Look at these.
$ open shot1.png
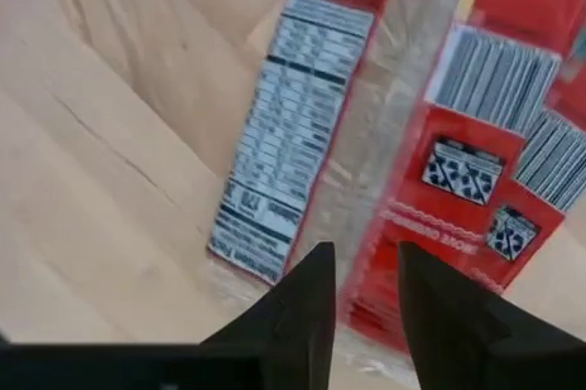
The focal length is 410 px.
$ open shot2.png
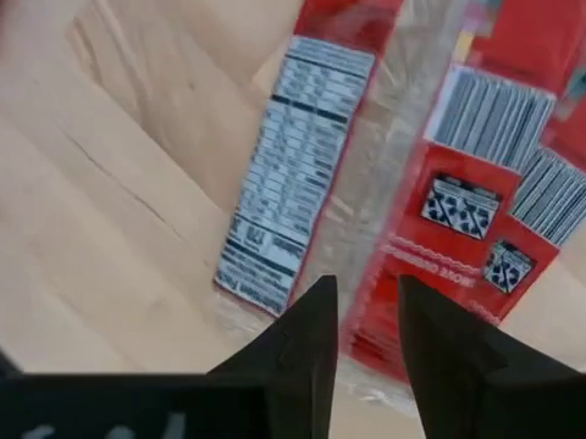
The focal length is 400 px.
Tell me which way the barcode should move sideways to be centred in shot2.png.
left
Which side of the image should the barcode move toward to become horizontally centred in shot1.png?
left
